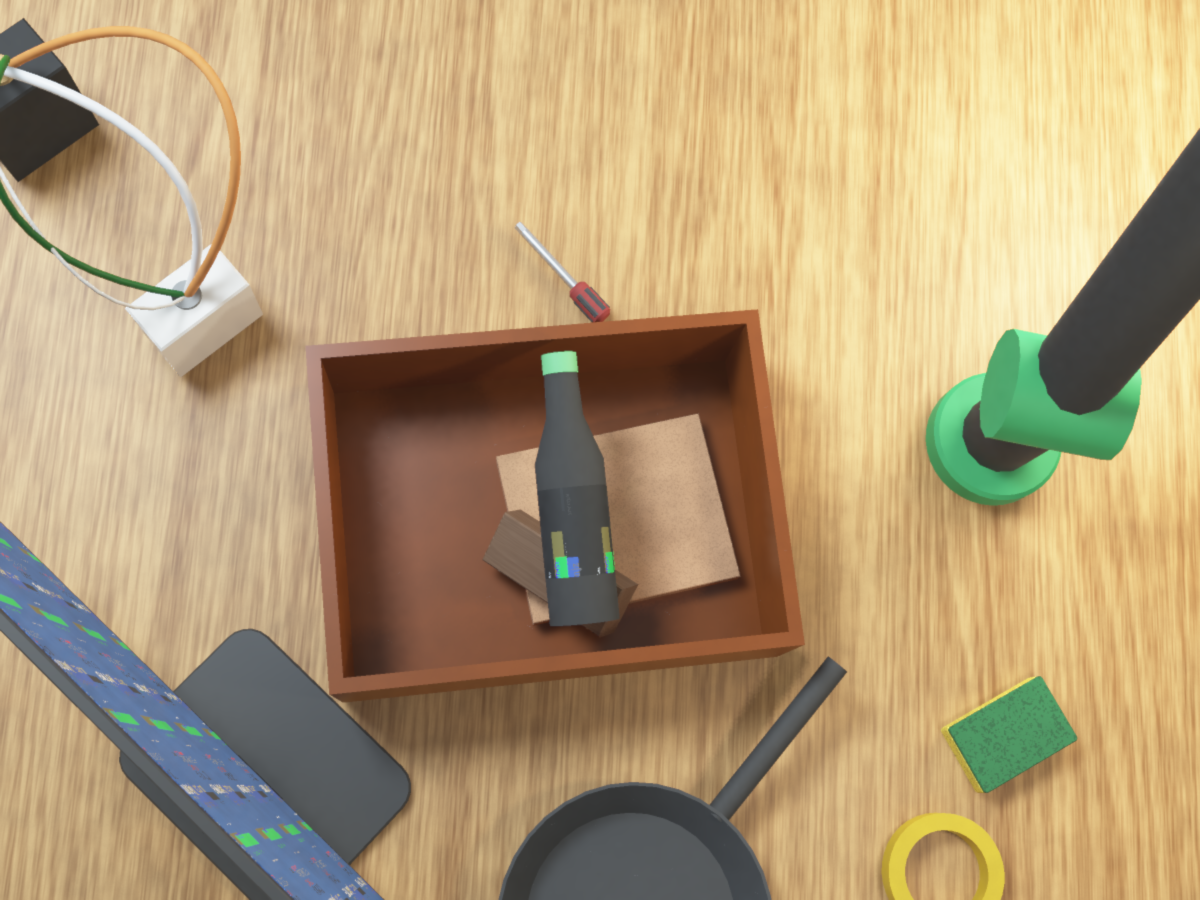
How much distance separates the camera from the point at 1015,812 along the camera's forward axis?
133.4 cm

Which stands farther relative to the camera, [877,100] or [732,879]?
[877,100]

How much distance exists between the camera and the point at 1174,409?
1435 mm

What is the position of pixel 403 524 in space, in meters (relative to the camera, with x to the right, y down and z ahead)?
(-0.182, 0.069, 1.347)

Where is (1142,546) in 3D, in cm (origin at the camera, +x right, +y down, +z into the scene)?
(52.3, 9.3, 140.1)

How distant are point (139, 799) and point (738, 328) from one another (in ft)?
2.213

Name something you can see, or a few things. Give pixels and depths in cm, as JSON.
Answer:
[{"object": "sponge", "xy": [1009, 734], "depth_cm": 132.2}]

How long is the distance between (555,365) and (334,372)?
0.689 ft

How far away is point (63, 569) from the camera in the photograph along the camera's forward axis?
1316 mm

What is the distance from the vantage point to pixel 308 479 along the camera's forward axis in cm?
135.2

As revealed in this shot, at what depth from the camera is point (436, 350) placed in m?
1.271

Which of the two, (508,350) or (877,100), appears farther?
(877,100)

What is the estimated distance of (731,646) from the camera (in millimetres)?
1227

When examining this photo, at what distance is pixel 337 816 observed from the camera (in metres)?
1.277

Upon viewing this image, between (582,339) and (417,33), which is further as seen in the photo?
(417,33)

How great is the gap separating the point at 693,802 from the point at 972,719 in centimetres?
27.0

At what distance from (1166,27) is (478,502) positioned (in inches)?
34.79

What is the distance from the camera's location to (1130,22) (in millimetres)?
1530
